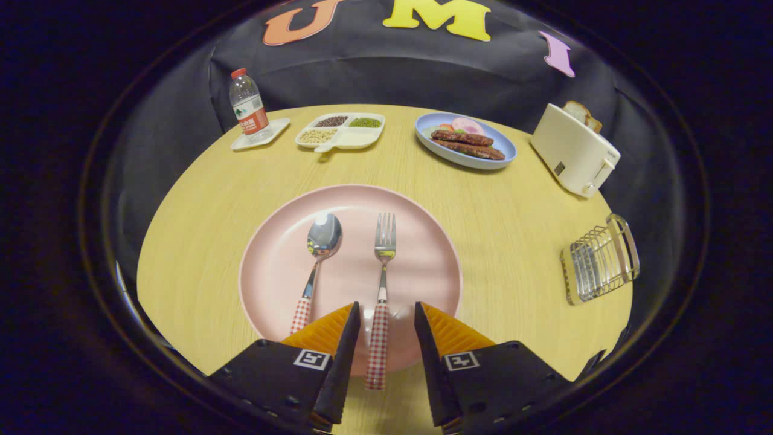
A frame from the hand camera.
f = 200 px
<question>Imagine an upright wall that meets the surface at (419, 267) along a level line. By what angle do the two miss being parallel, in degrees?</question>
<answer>81</answer>
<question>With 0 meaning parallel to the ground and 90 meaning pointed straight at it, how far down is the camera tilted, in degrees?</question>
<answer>56</answer>
